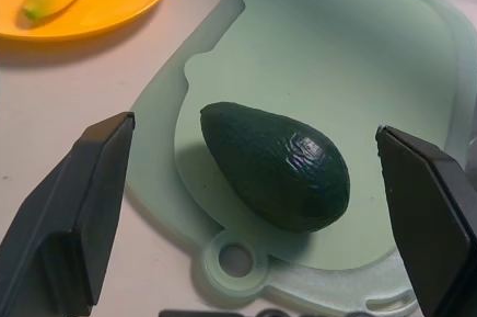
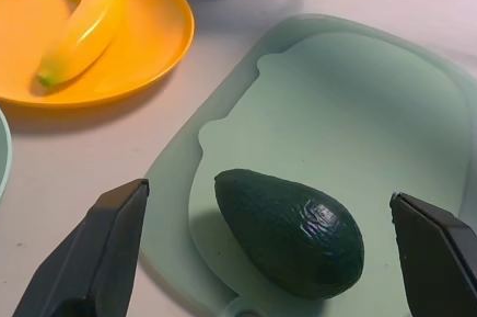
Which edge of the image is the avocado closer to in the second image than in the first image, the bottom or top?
bottom

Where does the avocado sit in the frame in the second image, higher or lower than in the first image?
lower

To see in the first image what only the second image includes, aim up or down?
up

